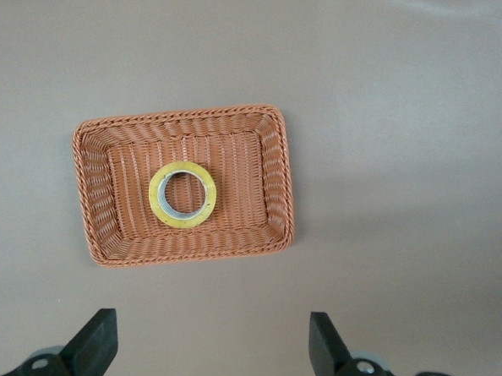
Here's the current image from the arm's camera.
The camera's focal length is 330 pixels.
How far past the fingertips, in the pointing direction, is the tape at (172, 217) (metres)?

Looks like 0.383 m.

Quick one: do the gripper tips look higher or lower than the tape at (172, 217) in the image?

In the image, the gripper tips appear lower than the tape at (172, 217).

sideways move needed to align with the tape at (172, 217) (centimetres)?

Just about 9.2 cm left.

